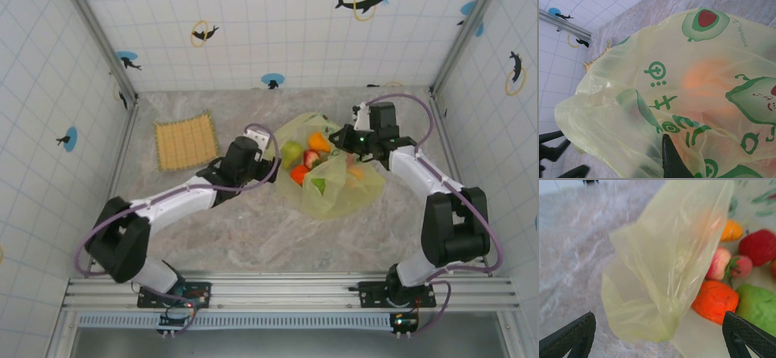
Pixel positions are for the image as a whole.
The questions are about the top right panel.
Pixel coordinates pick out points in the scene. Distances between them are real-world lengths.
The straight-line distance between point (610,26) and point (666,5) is 31 cm.
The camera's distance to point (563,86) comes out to 70 cm.
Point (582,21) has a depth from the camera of 67 cm.
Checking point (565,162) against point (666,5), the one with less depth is point (666,5).
